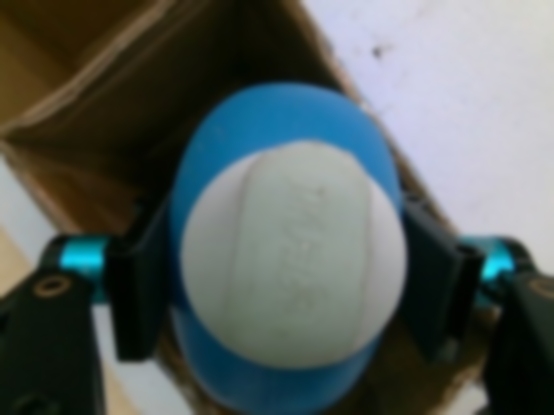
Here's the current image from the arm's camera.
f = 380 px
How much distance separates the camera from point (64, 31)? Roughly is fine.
9in
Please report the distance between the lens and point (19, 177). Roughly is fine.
4in
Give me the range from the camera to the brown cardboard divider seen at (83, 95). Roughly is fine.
4in
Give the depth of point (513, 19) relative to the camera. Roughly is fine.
11in
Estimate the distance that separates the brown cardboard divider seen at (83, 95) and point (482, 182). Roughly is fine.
11in
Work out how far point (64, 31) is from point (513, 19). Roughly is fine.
12in
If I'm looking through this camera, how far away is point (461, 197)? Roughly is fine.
11in
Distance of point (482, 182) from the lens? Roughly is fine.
11in
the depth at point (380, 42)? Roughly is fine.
11in
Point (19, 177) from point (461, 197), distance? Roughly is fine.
11in
